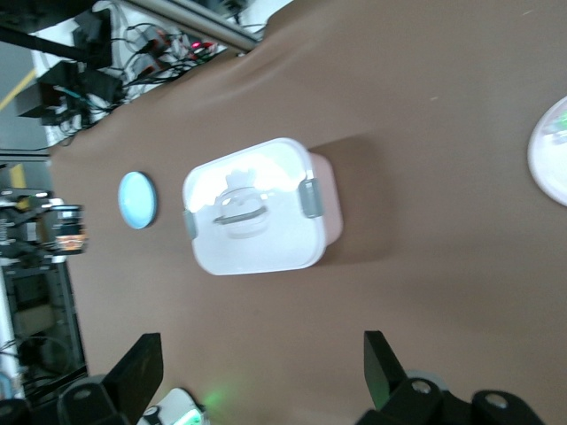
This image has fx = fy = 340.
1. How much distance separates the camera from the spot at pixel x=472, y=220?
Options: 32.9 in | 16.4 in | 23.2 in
23.2 in
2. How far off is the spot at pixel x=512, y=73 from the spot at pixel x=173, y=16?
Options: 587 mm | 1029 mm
587 mm
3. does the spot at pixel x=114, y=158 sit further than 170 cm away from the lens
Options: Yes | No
No
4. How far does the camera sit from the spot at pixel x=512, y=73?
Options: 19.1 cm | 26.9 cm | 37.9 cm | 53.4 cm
53.4 cm
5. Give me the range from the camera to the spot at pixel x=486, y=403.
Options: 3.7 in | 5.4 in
3.7 in
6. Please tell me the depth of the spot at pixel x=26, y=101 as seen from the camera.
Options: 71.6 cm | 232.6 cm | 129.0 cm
129.0 cm
